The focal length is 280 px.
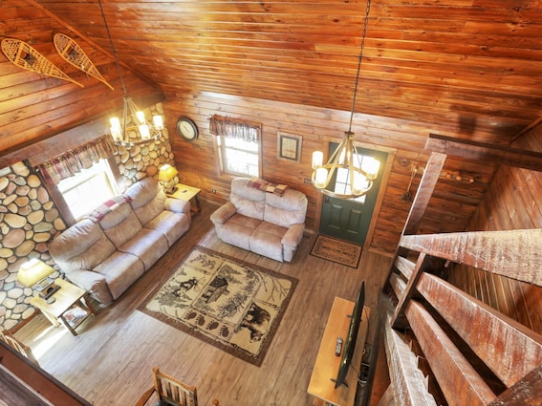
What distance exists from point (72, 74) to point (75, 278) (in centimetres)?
269

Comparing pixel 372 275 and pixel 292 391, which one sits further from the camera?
pixel 372 275

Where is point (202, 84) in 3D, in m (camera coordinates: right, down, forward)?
(-1.06, -1.83, 4.36)

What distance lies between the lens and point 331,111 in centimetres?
392

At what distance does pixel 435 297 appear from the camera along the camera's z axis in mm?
1521

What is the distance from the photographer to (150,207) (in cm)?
493

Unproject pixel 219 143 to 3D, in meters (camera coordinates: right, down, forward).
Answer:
(-0.96, -1.11, 5.27)

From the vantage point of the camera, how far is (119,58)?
4.04 metres

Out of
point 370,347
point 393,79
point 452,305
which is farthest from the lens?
point 370,347

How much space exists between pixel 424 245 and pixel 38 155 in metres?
4.16

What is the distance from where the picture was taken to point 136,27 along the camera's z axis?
9.92 ft

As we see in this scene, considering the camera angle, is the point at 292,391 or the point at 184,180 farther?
the point at 184,180

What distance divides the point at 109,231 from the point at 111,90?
6.89 feet

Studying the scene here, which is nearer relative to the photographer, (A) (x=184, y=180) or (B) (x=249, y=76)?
(B) (x=249, y=76)

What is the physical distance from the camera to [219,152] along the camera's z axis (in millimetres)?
5333

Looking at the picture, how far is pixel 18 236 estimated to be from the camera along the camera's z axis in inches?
137

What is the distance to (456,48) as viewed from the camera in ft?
6.73

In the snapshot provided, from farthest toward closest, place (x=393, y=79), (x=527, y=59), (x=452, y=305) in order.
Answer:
(x=393, y=79)
(x=527, y=59)
(x=452, y=305)

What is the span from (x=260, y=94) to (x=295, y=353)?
140 inches

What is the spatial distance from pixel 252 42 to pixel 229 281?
10.7 feet

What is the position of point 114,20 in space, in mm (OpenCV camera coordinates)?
(-1648, -1925, 3011)

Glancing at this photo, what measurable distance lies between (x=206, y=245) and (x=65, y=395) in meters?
3.93

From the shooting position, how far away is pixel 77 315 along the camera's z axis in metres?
3.76
